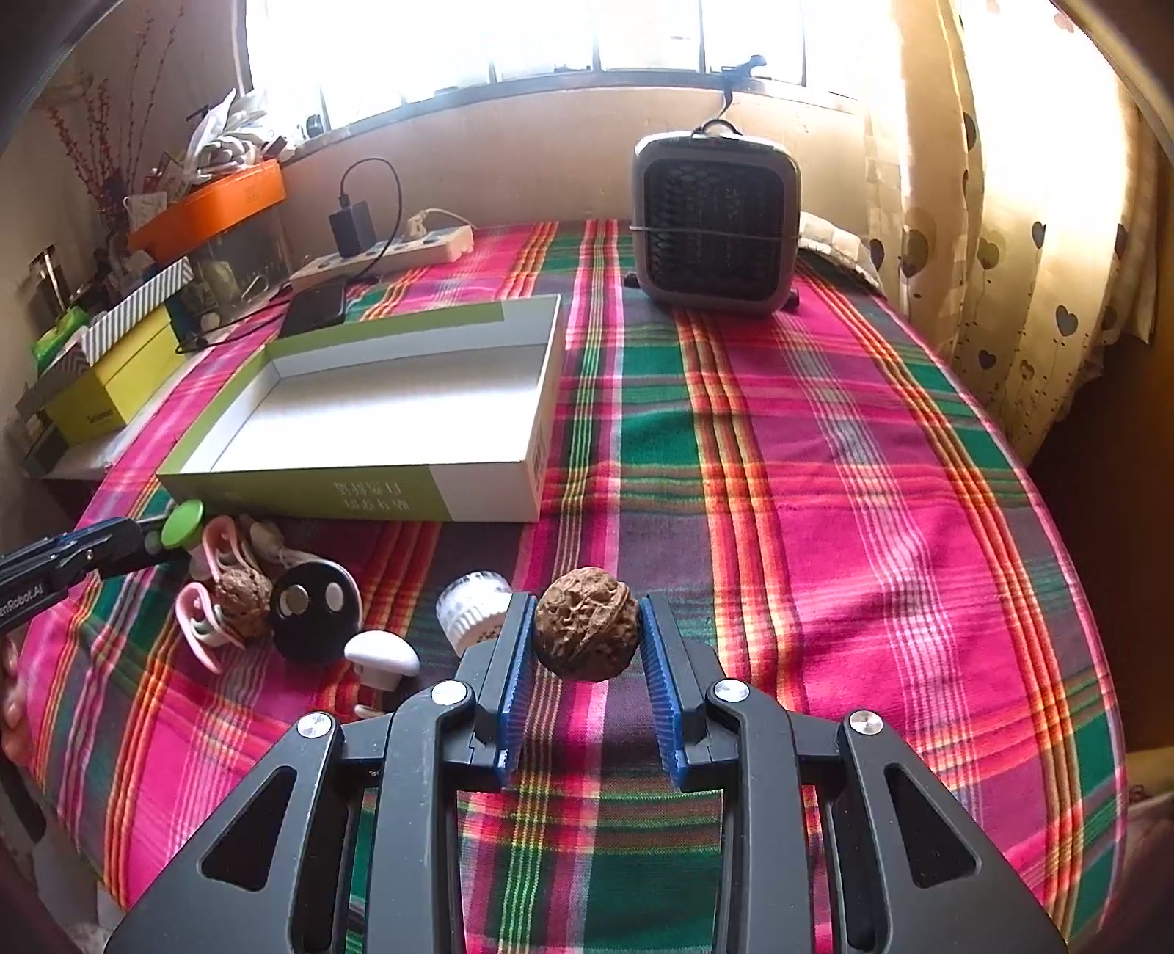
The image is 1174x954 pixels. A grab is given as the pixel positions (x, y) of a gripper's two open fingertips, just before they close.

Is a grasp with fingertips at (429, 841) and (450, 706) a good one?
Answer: No

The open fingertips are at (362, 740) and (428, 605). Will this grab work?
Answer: Yes

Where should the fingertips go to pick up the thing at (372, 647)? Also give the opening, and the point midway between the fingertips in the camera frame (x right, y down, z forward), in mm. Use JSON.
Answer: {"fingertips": [[375, 732], [406, 613]], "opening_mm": 46, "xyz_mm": [-67, 62, 139]}

